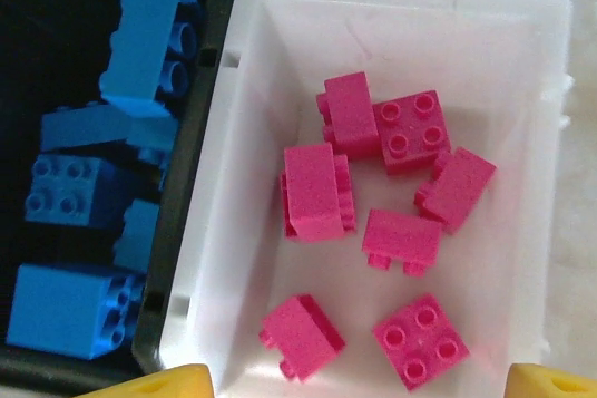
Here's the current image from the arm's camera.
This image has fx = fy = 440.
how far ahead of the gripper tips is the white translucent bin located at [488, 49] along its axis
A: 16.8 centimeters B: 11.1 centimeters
B
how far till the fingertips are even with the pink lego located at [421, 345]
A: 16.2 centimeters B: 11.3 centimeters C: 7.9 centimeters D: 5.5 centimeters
C
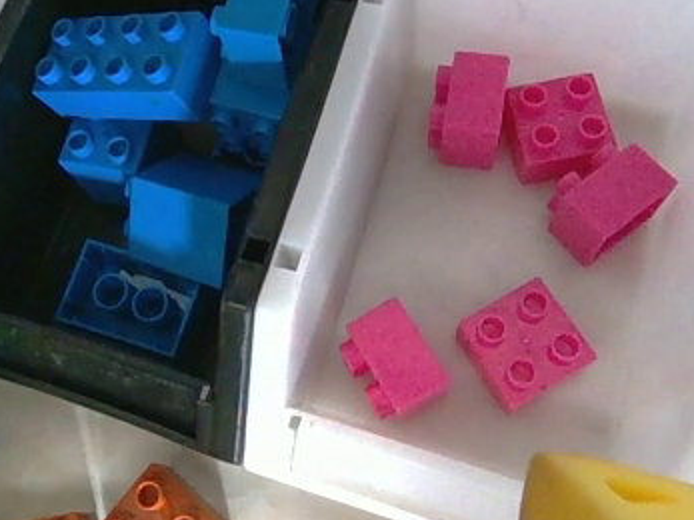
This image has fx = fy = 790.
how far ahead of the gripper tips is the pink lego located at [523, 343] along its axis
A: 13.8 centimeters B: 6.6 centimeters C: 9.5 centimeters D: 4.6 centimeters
A
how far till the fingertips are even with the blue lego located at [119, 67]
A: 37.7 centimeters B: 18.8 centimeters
B
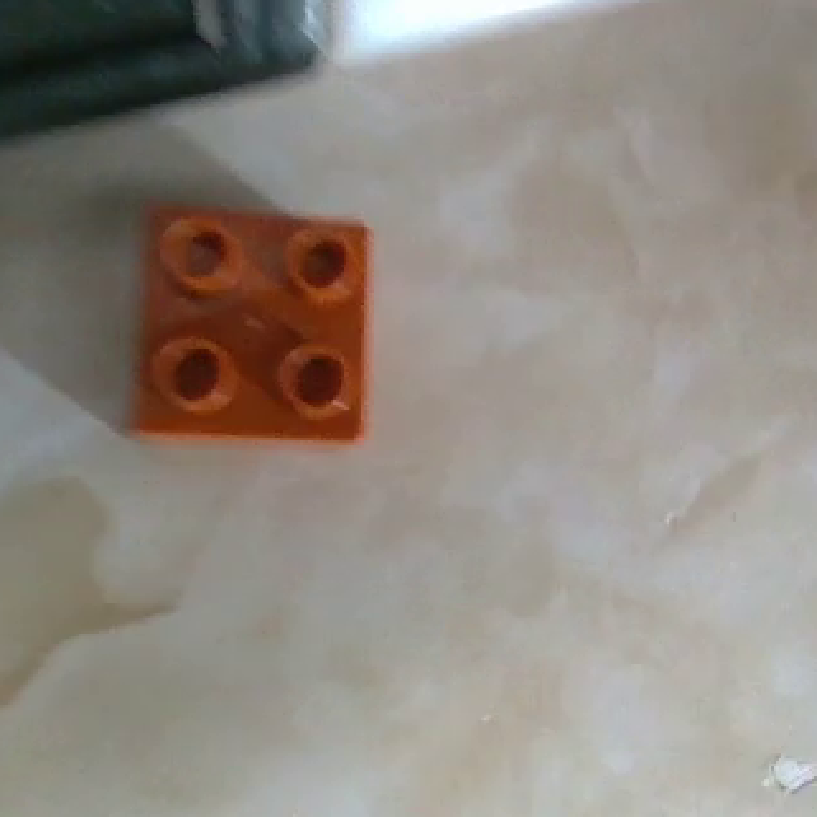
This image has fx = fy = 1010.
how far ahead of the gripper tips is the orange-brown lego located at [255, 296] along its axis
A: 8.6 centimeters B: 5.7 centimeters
B
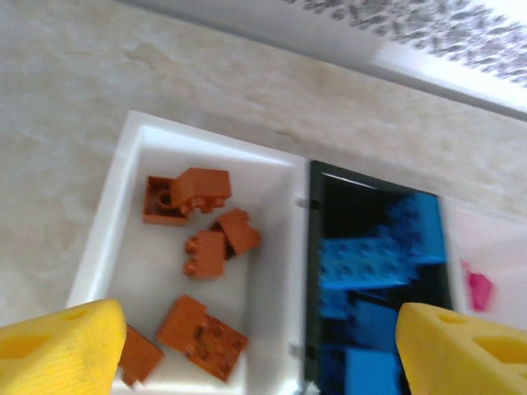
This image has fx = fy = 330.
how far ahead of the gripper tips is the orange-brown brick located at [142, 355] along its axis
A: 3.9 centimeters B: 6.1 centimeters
B
